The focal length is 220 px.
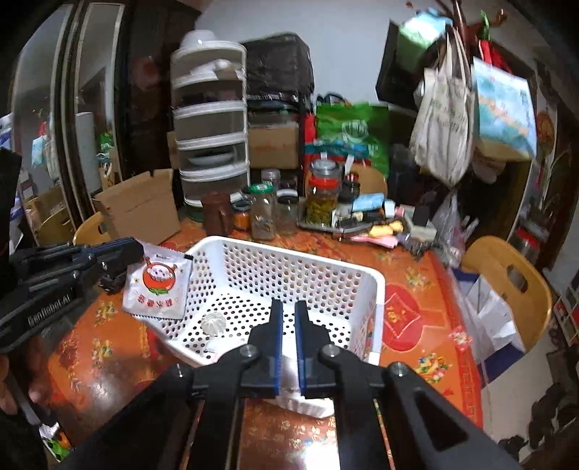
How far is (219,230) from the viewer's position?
1.995 feet

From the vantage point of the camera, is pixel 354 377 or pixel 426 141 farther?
pixel 426 141

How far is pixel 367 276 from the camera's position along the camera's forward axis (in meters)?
0.308

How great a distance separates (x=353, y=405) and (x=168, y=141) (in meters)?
1.359

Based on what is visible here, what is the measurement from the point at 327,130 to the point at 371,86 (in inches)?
19.49

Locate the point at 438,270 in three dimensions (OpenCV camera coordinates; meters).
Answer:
(0.406, 0.060, 0.492)

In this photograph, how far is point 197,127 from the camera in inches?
21.06

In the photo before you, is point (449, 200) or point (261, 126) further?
point (261, 126)

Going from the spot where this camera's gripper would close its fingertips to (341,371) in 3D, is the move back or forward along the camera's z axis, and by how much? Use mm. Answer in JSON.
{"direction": "back", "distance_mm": 64}

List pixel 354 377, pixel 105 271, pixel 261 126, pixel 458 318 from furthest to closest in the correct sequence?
1. pixel 261 126
2. pixel 458 318
3. pixel 105 271
4. pixel 354 377

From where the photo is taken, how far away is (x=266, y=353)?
7.9 cm

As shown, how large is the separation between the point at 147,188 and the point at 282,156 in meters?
0.656

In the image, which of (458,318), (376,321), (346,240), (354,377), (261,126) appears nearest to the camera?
(354,377)

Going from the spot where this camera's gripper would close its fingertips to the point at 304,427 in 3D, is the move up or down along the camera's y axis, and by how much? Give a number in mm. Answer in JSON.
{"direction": "down", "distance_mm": 204}

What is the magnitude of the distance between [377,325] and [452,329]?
272mm

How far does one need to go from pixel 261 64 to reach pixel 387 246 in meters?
0.980

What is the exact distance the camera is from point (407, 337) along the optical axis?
337 millimetres

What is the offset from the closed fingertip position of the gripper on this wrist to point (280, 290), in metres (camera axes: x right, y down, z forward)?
(-0.011, 0.038, 0.258)

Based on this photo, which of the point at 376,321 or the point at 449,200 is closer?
the point at 376,321

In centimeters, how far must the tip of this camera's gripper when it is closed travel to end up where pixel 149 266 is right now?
12.5

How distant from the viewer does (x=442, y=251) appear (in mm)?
567

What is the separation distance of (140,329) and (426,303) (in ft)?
1.940

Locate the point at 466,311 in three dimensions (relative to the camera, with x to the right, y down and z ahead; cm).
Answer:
(41.2, 14.4, 36.8)

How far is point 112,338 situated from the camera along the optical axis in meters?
0.314

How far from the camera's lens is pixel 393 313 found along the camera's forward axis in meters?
0.388

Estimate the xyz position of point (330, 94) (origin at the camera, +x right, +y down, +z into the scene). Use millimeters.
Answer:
(258, -908, 1067)

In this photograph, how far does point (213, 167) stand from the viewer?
2.086 ft
